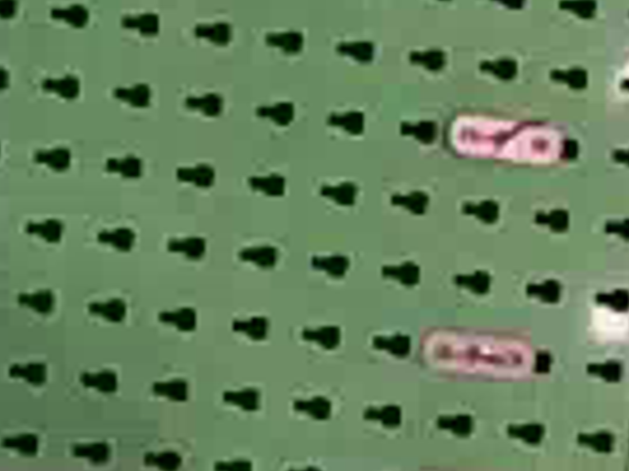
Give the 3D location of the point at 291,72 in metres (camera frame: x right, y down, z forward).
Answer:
(-0.014, -0.110, 0.712)

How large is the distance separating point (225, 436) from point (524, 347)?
8.47 inches

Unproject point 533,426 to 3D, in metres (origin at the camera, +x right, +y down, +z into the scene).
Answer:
(0.158, 0.137, 0.703)

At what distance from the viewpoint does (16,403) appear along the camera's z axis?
704 mm

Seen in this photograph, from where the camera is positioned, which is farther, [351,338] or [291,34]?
[291,34]

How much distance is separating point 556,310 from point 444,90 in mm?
170

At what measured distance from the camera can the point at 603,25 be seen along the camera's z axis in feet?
2.298

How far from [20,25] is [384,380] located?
0.348m

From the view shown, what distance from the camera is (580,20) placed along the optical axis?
700 mm

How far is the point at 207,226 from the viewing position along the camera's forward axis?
70.6 centimetres

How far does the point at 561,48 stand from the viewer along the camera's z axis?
0.701 meters

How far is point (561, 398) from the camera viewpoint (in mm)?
680

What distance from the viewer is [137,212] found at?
71.1cm

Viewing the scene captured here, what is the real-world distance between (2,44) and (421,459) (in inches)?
15.97

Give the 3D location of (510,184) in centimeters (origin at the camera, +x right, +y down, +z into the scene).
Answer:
(13.6, -3.5, 69.5)

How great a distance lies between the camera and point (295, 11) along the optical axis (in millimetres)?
716

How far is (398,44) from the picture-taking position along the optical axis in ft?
2.326

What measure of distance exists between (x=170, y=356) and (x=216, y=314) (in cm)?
4.3

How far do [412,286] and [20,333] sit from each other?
0.897 ft
